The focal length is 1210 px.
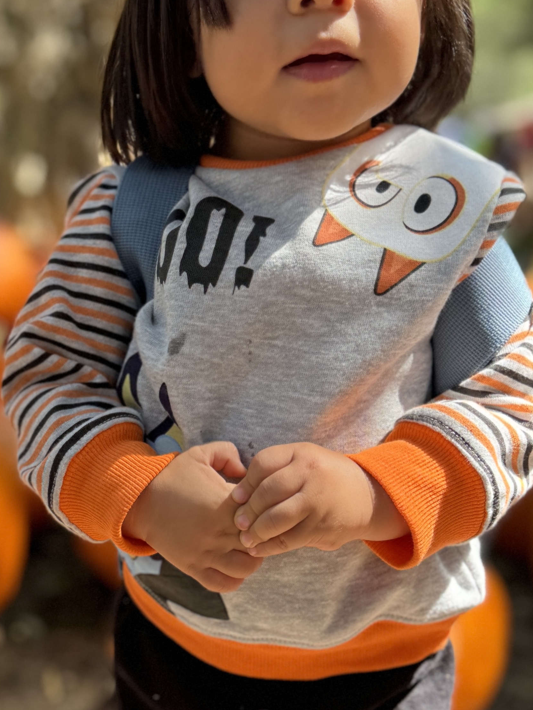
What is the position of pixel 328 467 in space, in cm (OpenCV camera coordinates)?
(5, 10, 104)

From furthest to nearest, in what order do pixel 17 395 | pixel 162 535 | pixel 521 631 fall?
pixel 521 631, pixel 17 395, pixel 162 535

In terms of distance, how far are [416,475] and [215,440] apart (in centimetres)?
21

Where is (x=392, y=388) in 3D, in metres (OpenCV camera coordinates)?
(0.12, 0.03, 1.21)

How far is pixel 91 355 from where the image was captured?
51.0 inches

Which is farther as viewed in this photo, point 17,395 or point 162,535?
point 17,395

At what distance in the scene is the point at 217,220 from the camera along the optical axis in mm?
1241

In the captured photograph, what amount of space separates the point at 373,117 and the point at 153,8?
0.25 meters

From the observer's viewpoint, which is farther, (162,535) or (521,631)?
(521,631)

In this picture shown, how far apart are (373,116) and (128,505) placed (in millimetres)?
463

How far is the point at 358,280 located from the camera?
1177 millimetres

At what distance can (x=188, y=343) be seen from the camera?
3.95 feet

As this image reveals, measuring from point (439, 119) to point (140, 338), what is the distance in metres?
0.43

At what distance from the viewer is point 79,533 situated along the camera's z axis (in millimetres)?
1123

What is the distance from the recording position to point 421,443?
3.65 feet

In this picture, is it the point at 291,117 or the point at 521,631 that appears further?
the point at 521,631

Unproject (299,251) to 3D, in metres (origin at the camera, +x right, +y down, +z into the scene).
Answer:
(0.03, -0.10, 1.19)

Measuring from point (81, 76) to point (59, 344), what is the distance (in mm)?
5004

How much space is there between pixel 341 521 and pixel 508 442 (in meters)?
0.20

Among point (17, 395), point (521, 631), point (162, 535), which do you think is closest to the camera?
point (162, 535)

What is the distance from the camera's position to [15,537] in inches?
114

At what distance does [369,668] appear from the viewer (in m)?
1.29

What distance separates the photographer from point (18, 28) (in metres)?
6.13
